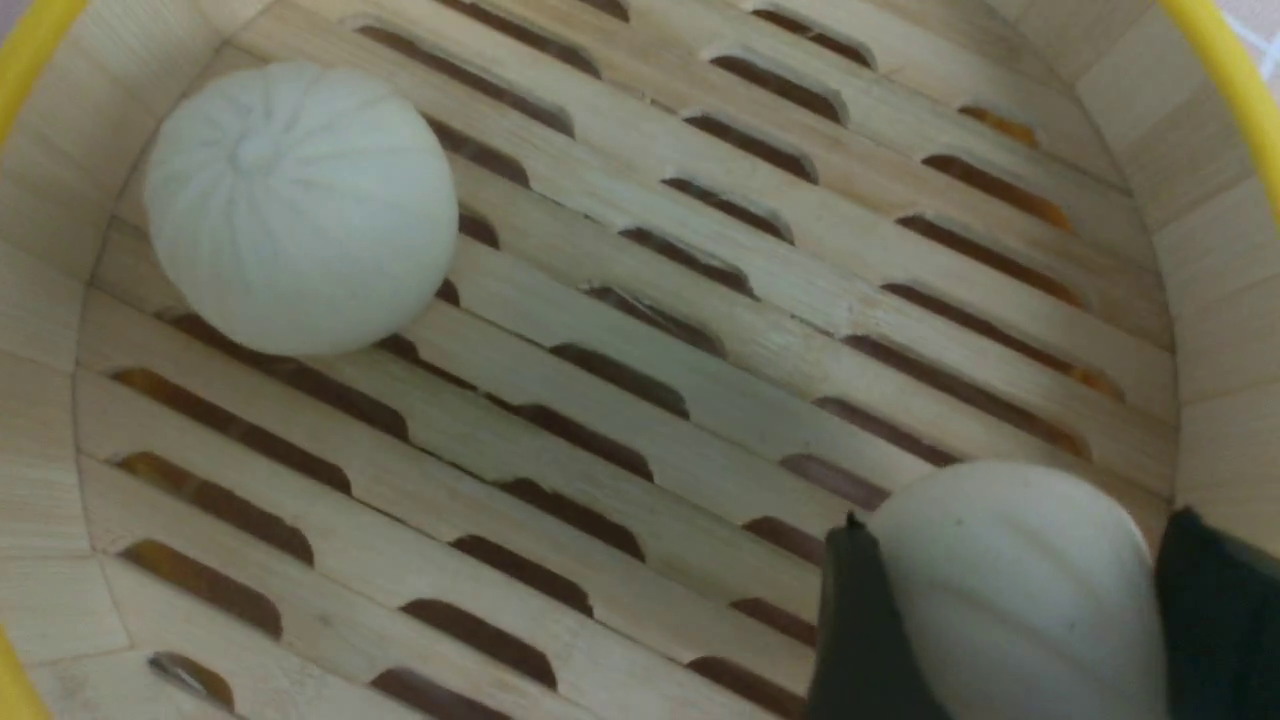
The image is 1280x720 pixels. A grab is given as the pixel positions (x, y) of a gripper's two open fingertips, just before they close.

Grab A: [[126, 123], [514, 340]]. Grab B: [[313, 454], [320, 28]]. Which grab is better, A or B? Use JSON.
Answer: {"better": "B", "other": "blocked"}

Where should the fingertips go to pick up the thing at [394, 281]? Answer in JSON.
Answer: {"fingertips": [[140, 339], [491, 124]]}

